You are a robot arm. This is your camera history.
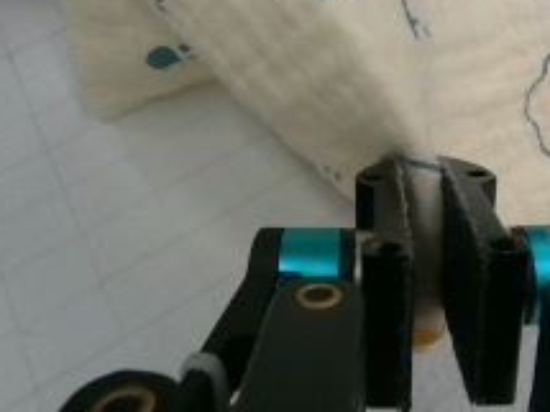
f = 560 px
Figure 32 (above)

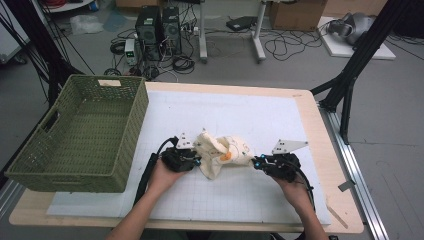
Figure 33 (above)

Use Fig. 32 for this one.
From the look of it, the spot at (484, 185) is 94 millimetres from the camera.
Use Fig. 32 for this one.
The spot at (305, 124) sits 133 millimetres from the camera.
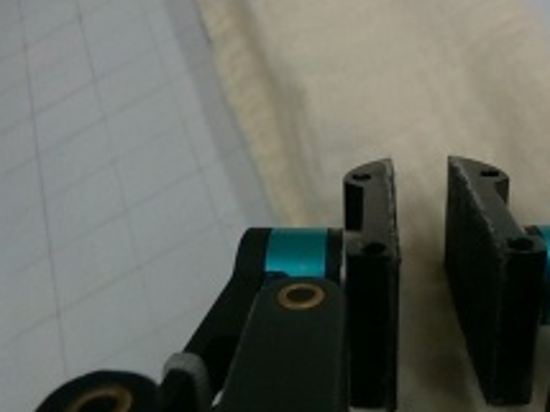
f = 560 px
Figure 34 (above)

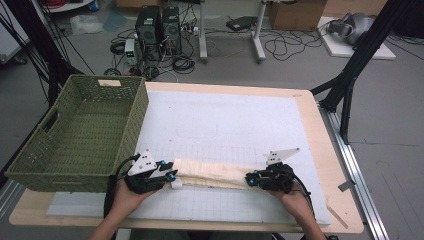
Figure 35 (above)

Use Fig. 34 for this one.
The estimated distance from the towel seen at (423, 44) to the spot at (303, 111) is 39 millimetres.
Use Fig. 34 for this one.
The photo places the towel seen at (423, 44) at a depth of 151 millimetres.
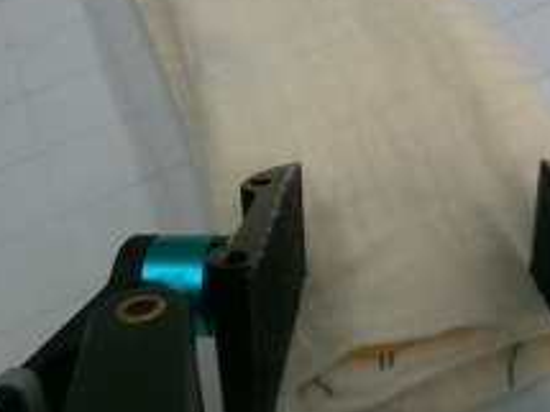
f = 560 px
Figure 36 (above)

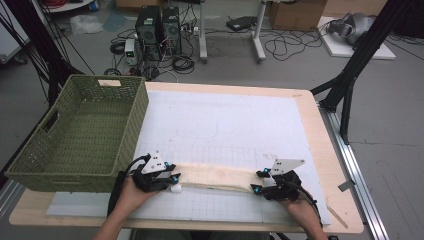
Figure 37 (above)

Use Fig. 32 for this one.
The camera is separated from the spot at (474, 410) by 128 millimetres.
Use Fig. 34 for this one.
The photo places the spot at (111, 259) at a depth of 158 millimetres.
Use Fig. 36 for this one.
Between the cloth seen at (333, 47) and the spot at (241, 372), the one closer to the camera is the spot at (241, 372).
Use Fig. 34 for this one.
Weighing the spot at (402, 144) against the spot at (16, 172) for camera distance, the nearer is the spot at (402, 144).
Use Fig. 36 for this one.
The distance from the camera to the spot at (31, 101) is 151 millimetres.
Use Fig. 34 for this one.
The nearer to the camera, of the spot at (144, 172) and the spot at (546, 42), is the spot at (546, 42).
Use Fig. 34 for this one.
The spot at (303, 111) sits 153 millimetres from the camera.
